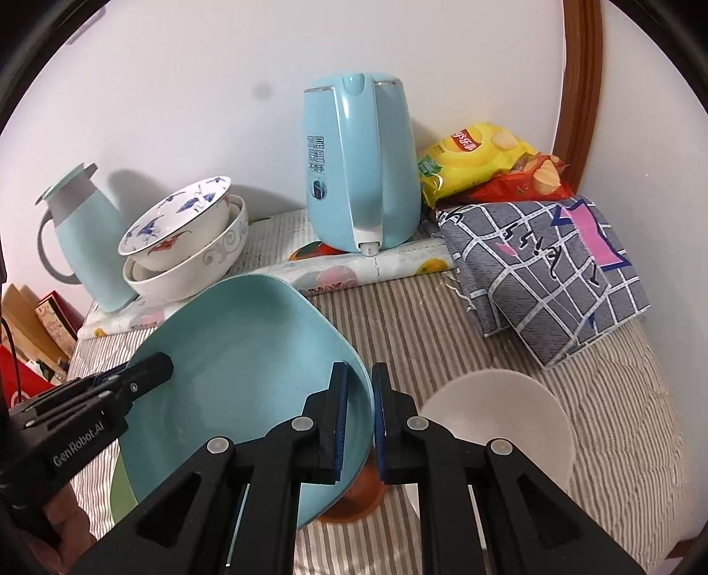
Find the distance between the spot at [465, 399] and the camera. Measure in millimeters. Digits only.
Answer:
169
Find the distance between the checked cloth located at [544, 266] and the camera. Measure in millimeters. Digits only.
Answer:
242
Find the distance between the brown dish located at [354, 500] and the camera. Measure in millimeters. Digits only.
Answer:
156
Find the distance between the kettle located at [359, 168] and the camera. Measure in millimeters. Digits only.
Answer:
193
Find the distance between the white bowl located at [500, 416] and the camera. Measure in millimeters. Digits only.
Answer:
170
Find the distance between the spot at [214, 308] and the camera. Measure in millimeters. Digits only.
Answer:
154
